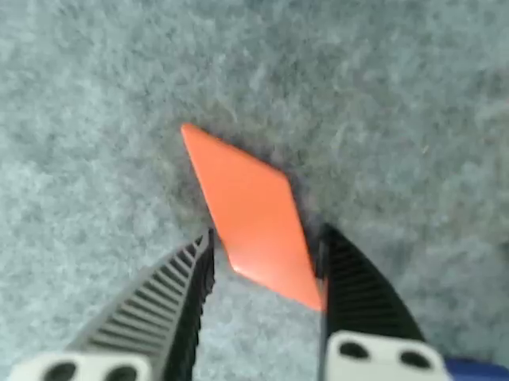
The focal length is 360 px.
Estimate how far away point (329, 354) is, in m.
0.072
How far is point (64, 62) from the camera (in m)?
0.103
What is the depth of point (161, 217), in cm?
11.9
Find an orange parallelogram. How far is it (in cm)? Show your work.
Location: (248, 194)
Endpoints: (217, 229), (293, 201)
Size in pixels = sqrt((293 - 217)^2 + (229 - 201)^2) = 81 px
True size: about 2.6 cm
Depth = focal length * true size / size in pixels = 360 * 2.6 / 81 = 11.6 cm
